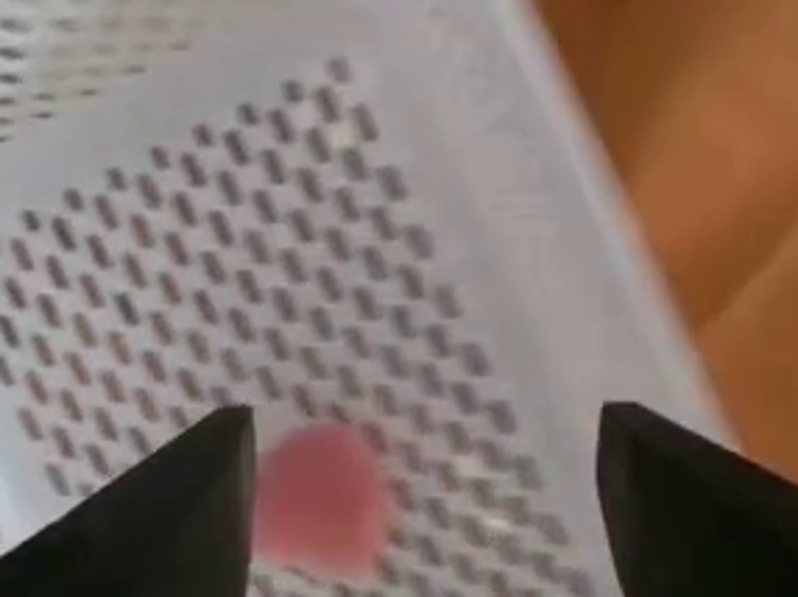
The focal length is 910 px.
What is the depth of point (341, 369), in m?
0.205
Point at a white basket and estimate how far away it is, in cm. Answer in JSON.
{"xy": [202, 182], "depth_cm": 20.4}
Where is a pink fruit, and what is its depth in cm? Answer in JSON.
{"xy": [325, 509], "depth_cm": 19.2}
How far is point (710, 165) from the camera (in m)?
0.184
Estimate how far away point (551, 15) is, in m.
0.191
